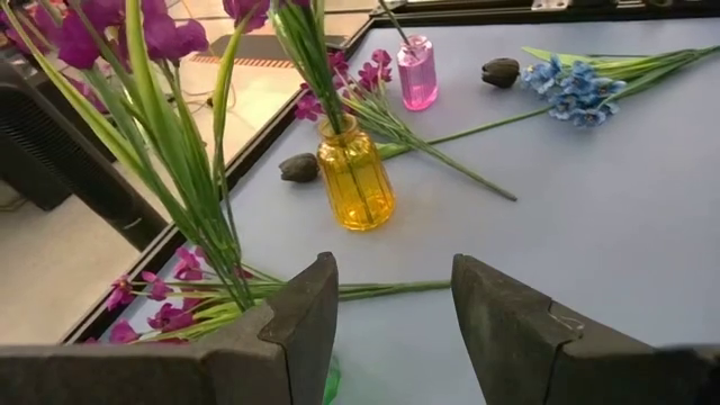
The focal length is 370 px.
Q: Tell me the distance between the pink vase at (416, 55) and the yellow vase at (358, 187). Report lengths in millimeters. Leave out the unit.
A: 222
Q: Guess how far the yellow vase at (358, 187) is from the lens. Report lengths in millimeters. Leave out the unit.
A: 338
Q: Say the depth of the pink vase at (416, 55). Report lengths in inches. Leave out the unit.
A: 18.1
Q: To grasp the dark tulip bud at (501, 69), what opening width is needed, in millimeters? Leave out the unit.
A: 43
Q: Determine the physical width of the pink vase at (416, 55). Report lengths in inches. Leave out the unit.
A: 1.8
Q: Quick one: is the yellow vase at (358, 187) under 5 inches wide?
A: yep
